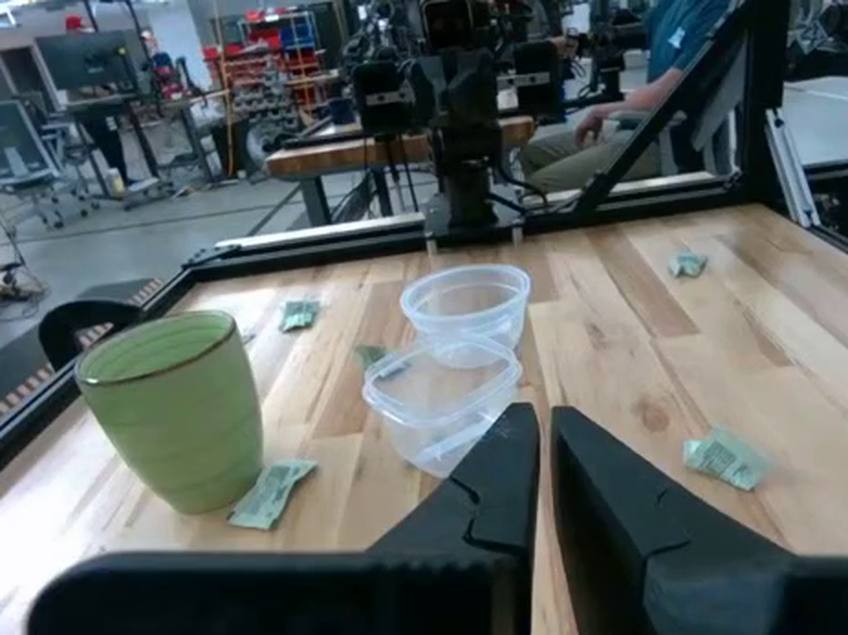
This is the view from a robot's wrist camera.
Based on the photo, the length of the green cup is estimated at 12.7 cm.
The small packet at <717, 456> has a depth from the camera of 35.4 cm.
